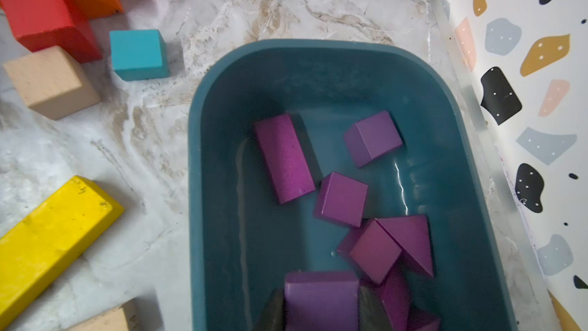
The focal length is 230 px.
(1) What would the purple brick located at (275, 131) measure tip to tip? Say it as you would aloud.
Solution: six centimetres
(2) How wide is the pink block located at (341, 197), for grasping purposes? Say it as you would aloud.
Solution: three centimetres
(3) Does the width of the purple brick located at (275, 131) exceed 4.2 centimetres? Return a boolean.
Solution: false
